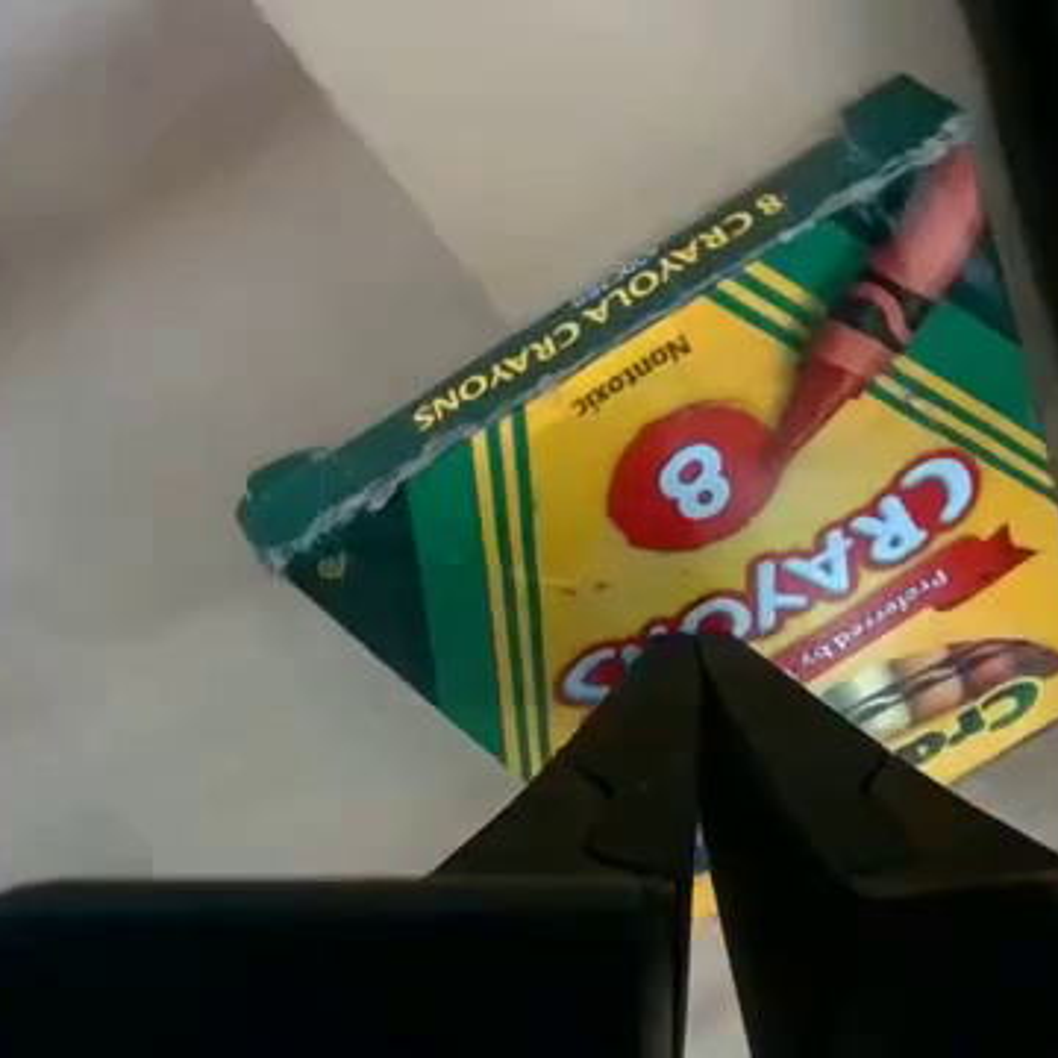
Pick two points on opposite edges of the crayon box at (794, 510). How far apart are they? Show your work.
Real span ≈ 7.0 cm
Edges: (454, 721), (1024, 369)
Apparent span = sqrt((1024 - 454)^2 + (721 - 369)^2) = 670 px
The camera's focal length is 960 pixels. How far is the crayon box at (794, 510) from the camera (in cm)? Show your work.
Depth = focal length * real span / apparent span = 960 * 7.0 / 670 = 10.0 cm
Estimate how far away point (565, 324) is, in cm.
8.5
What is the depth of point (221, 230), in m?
0.075
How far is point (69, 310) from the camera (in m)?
0.075
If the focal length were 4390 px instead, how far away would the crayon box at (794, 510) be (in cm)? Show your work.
Depth = focal length * real span / apparent span = 4390 * 7.0 / 670 = 45.9 cm
